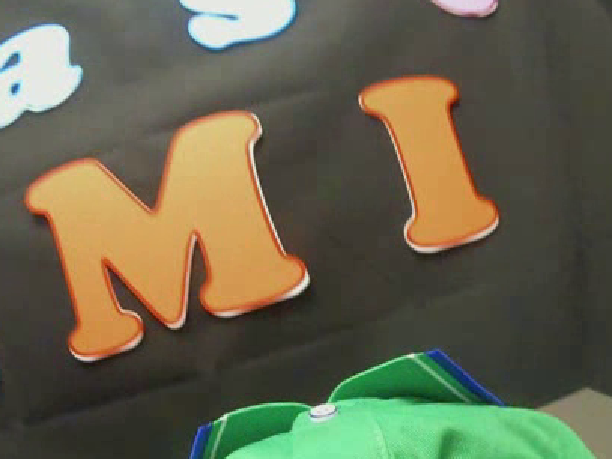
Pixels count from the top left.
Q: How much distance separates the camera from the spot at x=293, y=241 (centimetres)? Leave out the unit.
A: 69.9
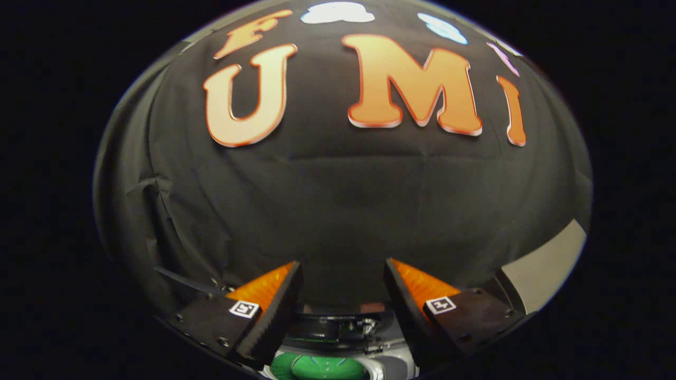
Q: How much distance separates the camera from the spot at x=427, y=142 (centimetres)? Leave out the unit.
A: 37.5
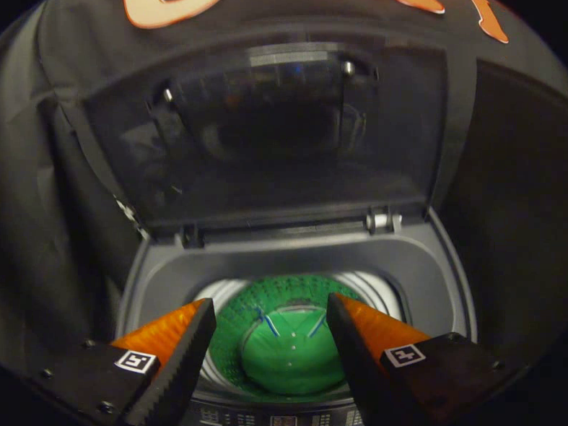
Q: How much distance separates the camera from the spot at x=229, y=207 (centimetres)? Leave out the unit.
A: 27.4
